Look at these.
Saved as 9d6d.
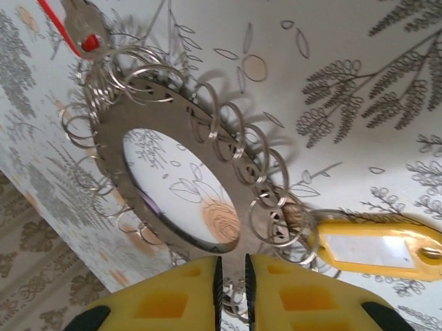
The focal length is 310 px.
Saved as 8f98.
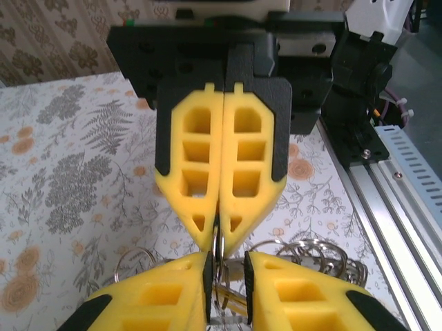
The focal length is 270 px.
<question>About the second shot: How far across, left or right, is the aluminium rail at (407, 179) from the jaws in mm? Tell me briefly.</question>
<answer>255 mm right or so.</answer>
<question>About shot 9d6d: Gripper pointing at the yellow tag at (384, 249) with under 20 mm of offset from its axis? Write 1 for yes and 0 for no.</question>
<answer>0</answer>
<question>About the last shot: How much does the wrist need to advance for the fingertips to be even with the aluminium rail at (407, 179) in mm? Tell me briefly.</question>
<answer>258 mm more.</answer>
